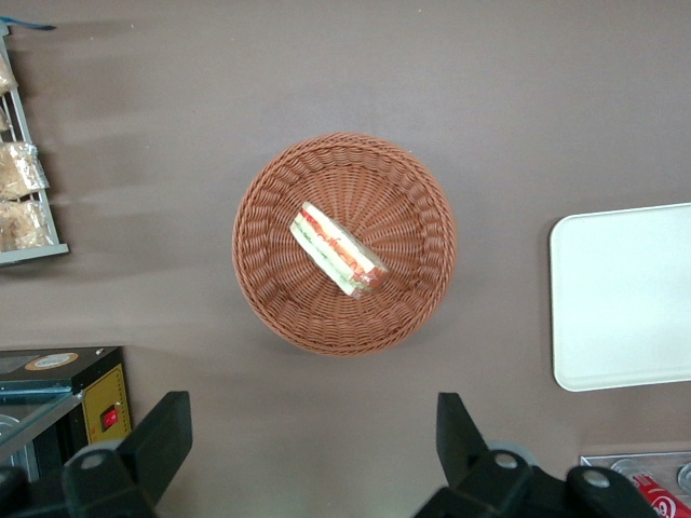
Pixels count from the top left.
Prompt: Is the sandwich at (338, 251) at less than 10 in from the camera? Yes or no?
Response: No.

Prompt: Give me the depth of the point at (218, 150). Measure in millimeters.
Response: The point at (218, 150) sits about 581 mm away.

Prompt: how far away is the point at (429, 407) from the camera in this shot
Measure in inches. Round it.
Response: 25 in.

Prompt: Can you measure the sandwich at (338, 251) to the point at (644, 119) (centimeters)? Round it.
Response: About 46 cm, straight-line.

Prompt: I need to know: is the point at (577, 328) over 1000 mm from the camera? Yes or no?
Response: No.

